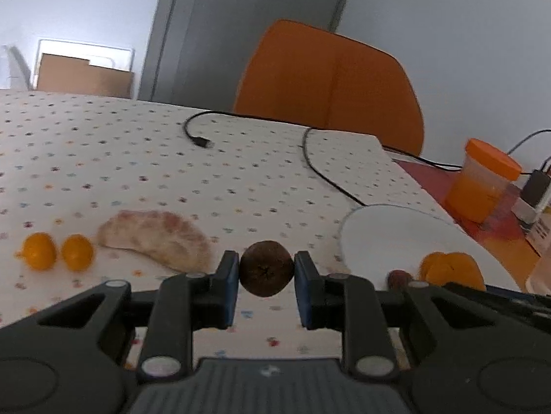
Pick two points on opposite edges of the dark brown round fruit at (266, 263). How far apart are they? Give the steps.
Real span ≈ 2.3 cm
Edges: (266, 240), (266, 297)
Span in pixels = 297 - 240 = 57 px
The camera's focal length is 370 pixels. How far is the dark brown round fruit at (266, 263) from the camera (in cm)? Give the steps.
Depth = focal length × real span / span in pixels = 370 × 2.3 / 57 = 14.9 cm
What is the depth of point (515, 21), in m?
0.845
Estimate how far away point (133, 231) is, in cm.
25.9
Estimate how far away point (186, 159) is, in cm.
40.0
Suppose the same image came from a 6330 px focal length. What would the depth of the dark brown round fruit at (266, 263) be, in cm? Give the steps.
Depth = focal length × real span / span in pixels = 6330 × 2.3 / 57 = 255.4 cm
